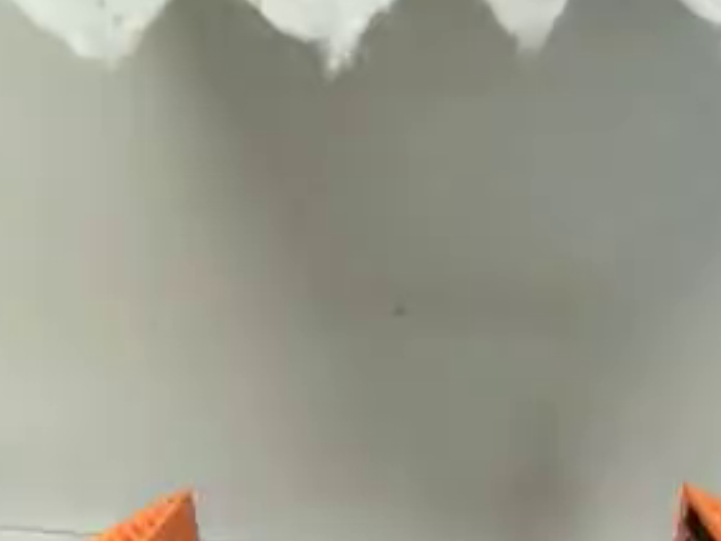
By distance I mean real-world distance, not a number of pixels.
[INFO] the spot at pixel x=361, y=54 distance from the spot at pixel x=161, y=448: 11 inches.
[INFO] excess range of the spot at pixel x=161, y=448 relative to the spot at pixel x=361, y=54: 6 inches.
[INFO] the spot at pixel x=382, y=156 distance from viewpoint: 11 inches.
[INFO] depth to the spot at pixel x=534, y=57: 10 inches.
[INFO] the spot at pixel x=445, y=455 distance from viewpoint: 14 inches.
[INFO] depth reading for the spot at pixel x=476, y=46: 10 inches.
[INFO] depth of the spot at pixel x=620, y=295: 11 inches.
